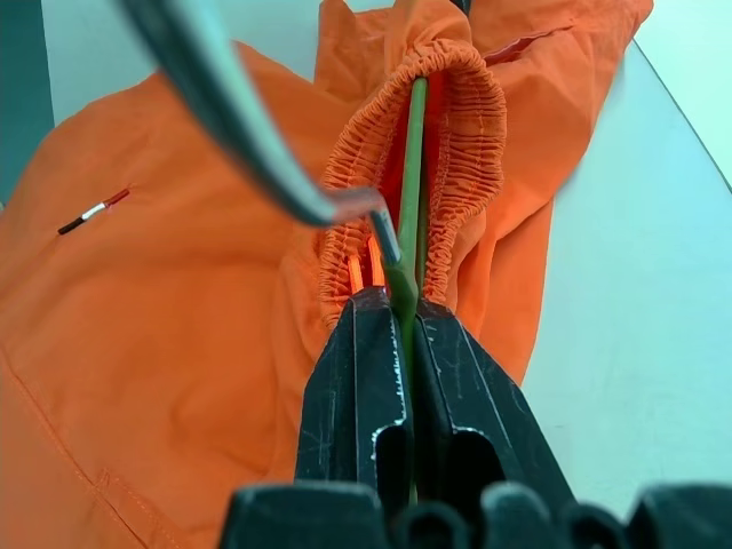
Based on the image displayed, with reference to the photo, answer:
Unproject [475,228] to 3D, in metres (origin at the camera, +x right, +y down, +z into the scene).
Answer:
(0.038, -0.014, 0.146)

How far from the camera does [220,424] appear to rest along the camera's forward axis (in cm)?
18.8

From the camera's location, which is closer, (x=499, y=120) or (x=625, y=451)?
(x=499, y=120)

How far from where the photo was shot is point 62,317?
0.663 ft

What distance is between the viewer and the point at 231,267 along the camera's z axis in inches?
8.61

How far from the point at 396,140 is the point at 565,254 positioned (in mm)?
147

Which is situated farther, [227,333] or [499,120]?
[227,333]

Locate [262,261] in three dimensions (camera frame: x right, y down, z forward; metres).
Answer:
(-0.048, -0.006, 0.221)

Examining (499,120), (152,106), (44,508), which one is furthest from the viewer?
(152,106)

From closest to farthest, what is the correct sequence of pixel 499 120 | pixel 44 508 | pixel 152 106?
pixel 499 120, pixel 44 508, pixel 152 106

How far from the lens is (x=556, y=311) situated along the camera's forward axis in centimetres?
21.9

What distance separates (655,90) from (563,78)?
11.2cm

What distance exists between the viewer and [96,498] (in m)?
0.178

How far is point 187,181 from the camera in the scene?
0.754ft

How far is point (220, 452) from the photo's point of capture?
7.32 inches

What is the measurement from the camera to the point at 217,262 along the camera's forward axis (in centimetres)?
21.8

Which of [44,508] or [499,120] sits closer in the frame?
[499,120]

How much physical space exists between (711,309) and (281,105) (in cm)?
25.6

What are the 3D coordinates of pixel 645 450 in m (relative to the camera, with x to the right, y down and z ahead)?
(0.129, 0.080, 0.200)

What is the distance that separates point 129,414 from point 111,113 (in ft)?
0.536

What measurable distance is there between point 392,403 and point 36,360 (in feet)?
0.655

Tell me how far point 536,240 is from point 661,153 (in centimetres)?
11.3

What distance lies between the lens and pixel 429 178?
128mm
